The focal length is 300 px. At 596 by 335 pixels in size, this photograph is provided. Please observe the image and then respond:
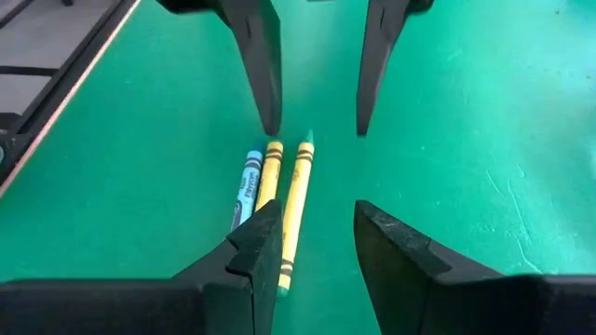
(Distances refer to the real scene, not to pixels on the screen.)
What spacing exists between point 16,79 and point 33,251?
1.589m

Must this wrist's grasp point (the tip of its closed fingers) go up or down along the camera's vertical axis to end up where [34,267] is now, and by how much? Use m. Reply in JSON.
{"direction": "down", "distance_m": 0.027}

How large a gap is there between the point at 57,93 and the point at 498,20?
348 millimetres

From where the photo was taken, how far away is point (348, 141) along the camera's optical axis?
0.178m

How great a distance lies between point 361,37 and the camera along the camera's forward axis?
24.1cm

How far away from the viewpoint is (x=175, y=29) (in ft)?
0.816

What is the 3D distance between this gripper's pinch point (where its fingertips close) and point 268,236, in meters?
0.037

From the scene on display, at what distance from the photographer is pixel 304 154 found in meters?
0.164

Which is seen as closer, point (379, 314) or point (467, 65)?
point (379, 314)

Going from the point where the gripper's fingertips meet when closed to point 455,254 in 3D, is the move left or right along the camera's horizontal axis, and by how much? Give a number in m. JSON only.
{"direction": "right", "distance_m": 0.026}

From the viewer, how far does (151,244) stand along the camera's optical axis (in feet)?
0.464

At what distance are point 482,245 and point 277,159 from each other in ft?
0.351

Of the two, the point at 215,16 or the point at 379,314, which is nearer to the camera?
the point at 379,314

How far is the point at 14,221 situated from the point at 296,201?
0.140 m

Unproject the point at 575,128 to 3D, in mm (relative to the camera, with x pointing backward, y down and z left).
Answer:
(-183, -22, -170)

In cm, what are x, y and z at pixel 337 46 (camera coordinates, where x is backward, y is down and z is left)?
(-23.4, -9.2, -3.2)

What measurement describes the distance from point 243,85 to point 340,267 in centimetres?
13.5

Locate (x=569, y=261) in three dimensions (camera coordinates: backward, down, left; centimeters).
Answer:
(-13.6, 4.3, -12.4)

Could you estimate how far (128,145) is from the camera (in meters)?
0.176

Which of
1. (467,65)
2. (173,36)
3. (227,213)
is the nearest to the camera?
(227,213)

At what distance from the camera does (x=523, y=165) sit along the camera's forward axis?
0.167 meters

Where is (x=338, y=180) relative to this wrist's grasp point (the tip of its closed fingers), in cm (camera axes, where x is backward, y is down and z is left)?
(-5.3, -1.0, -1.2)

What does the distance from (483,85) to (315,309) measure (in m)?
0.186

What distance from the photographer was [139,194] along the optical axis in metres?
0.157

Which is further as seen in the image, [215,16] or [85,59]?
[215,16]

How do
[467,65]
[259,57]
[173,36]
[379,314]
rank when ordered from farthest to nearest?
[173,36] > [467,65] > [259,57] > [379,314]

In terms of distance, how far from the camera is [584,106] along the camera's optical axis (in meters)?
0.194
